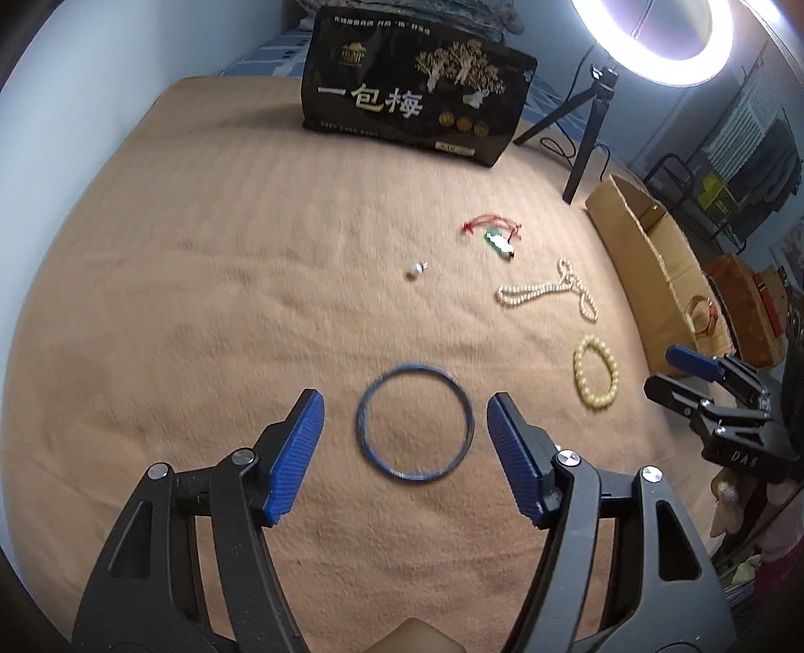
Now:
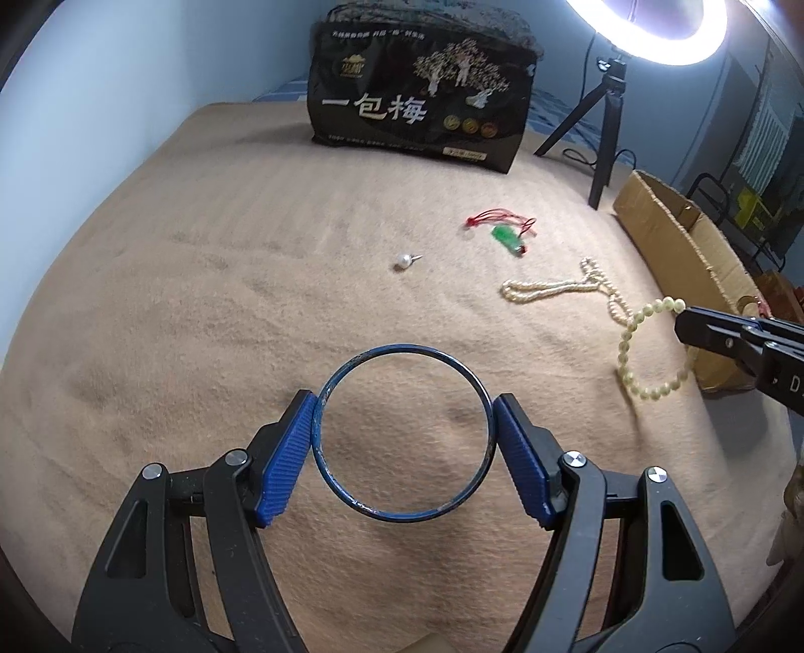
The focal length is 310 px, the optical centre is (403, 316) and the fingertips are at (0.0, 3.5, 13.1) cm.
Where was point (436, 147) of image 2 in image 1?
[428, 141]
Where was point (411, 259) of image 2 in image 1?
[421, 268]
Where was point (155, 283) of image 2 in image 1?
[171, 298]
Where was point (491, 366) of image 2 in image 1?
[491, 365]
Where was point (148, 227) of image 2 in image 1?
[147, 231]
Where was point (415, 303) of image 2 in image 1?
[429, 311]
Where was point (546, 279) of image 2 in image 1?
[530, 282]
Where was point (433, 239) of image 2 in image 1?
[436, 246]
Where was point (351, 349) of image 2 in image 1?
[385, 358]
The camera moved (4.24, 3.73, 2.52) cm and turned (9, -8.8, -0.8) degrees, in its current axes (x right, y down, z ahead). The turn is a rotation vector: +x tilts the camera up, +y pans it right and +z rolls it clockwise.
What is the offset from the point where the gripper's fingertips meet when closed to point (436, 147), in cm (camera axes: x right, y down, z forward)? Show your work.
In image 1: (428, 141)
Lens distortion: large, but it mostly cancels out here
Without the rotation = (428, 141) rotated by (-9, 8.8, 0.8) degrees = (475, 198)
Disparity in y = 198 - 147 = 51 px
Pixels from centre = 198 - 316 = -118 px
Depth = (focal length · move down - pixels from centre · move ahead) / disparity = (310 · 3.73 - (-118) · 2.52) / 51 = (1156.3 - (-297.36)) / 51 = 1453.66 / 51 = 28.5 cm
Right of the camera ≈ 3.4 cm
Down from the camera ≈ -17.4 cm
From the fingertips = (right, down, depth) - fingertips = (3.4, -17.4, 28.5) - (0.0, 3.5, 13.1) = (3.4, -20.9, 15.4) cm
Between the fingers? no
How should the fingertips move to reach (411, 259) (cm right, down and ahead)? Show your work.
In image 1: (421, 268)
Lens distortion: small
Without the rotation = (421, 268) rotated by (-9, 8.8, 0.8) degrees = (470, 317)
Disparity in x = 470 - 411 = 59 px
Pixels from centre = 470 - 403 = 67 px
Depth = (focal length · move right - pixels from centre · move ahead) / disparity = (310 · 4.24 - 67 · 2.52) / 59 = (1314.4 - 168.84) / 59 = 1145.56 / 59 = 19.4 cm
Right of the camera = (x - centre x) · depth / focal length = (411 - 403) · 19.4 / 310 = 0.5 cm
Down from the camera = (y - centre y) · depth / focal length = (259 - 316) · 19.4 / 310 = -3.6 cm
From the fingertips = (right, down, depth) - fingertips = (0.5, -3.6, 19.4) - (0.0, 3.5, 13.1) = (0.5, -7.1, 6.3) cm
Between the fingers? no
